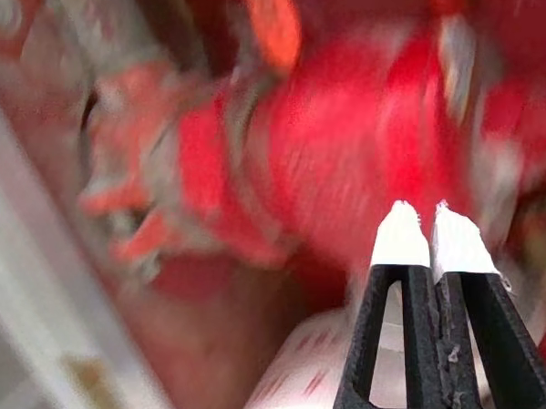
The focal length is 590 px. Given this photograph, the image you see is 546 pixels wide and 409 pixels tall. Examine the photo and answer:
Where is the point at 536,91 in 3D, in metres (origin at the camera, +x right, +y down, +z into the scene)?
(0.097, -0.042, 0.206)

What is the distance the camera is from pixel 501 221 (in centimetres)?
22.3

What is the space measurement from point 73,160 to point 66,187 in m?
0.016

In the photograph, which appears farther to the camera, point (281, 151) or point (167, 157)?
point (167, 157)

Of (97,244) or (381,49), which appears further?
(97,244)

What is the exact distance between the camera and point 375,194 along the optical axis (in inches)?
8.40

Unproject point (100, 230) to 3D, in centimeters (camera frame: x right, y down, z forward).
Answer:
(-8.5, 1.4, 31.5)

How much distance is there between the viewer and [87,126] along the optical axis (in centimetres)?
32.9

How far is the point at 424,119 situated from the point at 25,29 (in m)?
0.209

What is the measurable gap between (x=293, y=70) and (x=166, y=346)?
186 millimetres

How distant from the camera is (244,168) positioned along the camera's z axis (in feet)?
0.876

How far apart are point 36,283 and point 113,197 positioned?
0.177 ft

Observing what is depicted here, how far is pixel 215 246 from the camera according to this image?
305mm

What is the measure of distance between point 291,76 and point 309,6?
0.363ft

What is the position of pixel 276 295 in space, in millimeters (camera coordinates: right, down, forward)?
(4, 66, 425)

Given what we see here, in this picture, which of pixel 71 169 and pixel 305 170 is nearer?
pixel 305 170

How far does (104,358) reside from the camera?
1.021 feet

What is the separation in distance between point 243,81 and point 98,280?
0.418ft

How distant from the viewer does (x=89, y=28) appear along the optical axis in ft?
1.001

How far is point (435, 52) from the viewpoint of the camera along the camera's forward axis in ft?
0.685

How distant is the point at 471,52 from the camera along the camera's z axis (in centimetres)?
21.3
